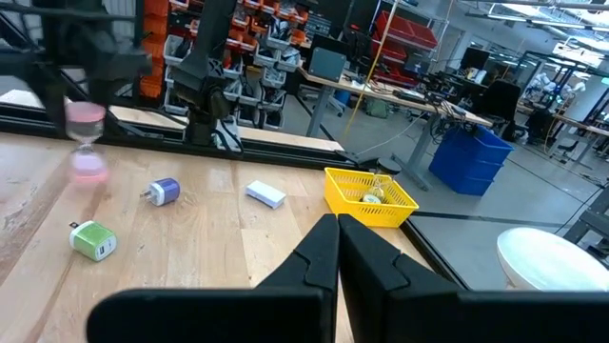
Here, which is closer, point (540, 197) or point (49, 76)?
point (49, 76)

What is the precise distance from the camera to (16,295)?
0.924 ft

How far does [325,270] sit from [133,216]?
1.374 feet

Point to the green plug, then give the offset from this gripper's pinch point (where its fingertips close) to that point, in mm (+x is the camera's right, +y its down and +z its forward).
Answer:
(93, 241), offset (-237, 55, 217)

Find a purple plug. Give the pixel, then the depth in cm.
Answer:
(164,191), 43.5 cm

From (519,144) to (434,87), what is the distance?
3.210m

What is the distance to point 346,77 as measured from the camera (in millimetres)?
2343

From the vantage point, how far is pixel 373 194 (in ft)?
1.942

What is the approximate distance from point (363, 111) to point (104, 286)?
4.517m

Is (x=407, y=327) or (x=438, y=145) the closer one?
(x=407, y=327)

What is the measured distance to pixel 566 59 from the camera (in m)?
4.417

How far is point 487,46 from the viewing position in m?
4.546

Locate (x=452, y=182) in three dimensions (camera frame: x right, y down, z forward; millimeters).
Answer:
(1480, 97, 3086)

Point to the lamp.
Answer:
[558, 267]

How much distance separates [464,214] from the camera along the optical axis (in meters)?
2.649

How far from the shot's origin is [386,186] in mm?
599

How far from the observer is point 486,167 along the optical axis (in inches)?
115.26

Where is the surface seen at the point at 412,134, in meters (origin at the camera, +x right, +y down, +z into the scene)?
(1.464, -0.519, 4.204)

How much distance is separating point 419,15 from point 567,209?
3187 millimetres

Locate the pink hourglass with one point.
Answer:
[88, 143]

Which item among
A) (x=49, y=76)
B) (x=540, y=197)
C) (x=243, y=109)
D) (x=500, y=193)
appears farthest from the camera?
(x=540, y=197)
